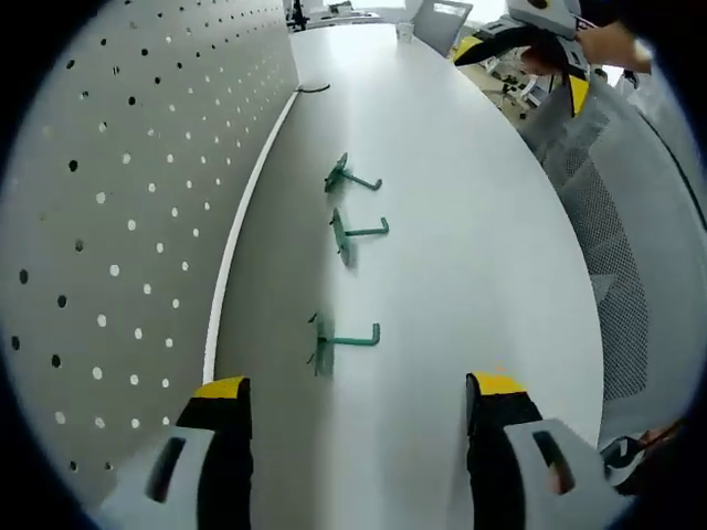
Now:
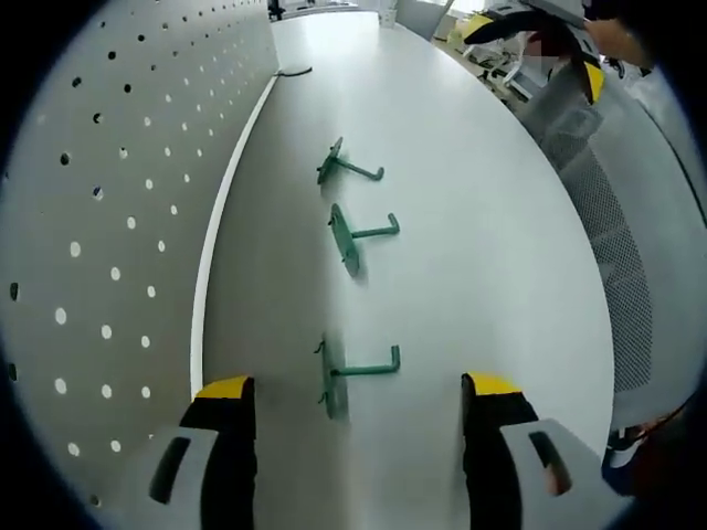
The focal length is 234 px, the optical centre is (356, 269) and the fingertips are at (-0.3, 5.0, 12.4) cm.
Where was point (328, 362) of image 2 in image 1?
[319, 331]
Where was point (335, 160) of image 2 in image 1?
[340, 172]
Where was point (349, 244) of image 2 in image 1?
[343, 240]
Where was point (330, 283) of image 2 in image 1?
[327, 271]
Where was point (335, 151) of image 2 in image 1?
[341, 165]
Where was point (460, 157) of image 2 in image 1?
[454, 169]
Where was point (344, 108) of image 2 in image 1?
[354, 125]
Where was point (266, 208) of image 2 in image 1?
[280, 210]
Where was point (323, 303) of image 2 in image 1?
[320, 285]
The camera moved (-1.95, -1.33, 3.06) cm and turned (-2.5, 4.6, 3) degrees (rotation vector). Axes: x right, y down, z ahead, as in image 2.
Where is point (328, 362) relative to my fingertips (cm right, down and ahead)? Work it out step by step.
In image 1: (319, 331)
Lens distortion: small
With the camera's turn undone = (319, 331) rotated by (2.5, -4.6, -3) degrees = (303, 323)
Shift in y = 323 - 362 = -39 px
Pixels from centre = 323 - 269 = 54 px
Depth = (focal length · move down - pixels from centre · move ahead) / shift = (234 · (-1.33) - 54 · 3.06) / (-39) = (-311.22 - 165.24) / (-39) = -476.46 / (-39) = 12.2 cm
Right of the camera ≈ -1.6 cm
Down from the camera ≈ 5.1 cm
From the fingertips = (right, down, depth) - fingertips = (-1.6, 5.1, 12.2) - (-0.3, 5.0, 12.4) = (-1.3, 0.1, -0.2) cm
If I closed now, would that point be between the fingertips? yes
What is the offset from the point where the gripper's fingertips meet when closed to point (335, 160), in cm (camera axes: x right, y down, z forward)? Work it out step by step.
In image 1: (340, 172)
Lens distortion: small
With the camera's turn undone = (340, 172) rotated by (2.5, -4.6, -3) degrees = (315, 160)
Shift in x = 315 - 335 = -20 px
Pixels from centre = 315 - 356 = -41 px
Depth = (focal length · move right - pixels from centre · move ahead) / shift = (234 · (-1.95) - (-41) · 3.06) / (-20) = (-456.3 - (-125.46)) / (-20) = -330.84 / (-20) = 16.5 cm
Right of the camera ≈ -1.7 cm
Down from the camera ≈ -8.3 cm
From the fingertips = (right, down, depth) - fingertips = (-1.7, -8.3, 16.5) - (-0.3, 5.0, 12.4) = (-1.4, -13.3, 4.1) cm
If I closed now, would that point be between the fingertips? no
